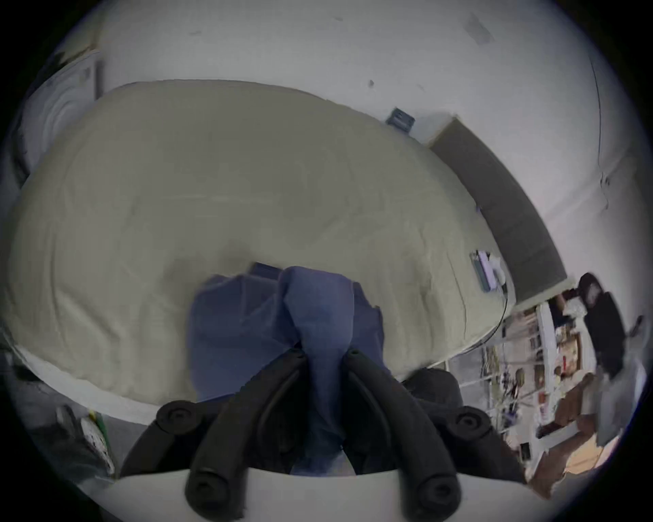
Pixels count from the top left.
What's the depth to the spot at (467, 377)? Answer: I'd say 91.7 centimetres.
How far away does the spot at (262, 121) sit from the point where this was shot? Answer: Estimated at 40.3 centimetres.
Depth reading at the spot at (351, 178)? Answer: The camera is 42.2 centimetres from the spot at (351, 178).
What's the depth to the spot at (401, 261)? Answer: It's about 36.5 centimetres away.
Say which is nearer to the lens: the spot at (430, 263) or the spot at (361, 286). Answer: That would be the spot at (361, 286).
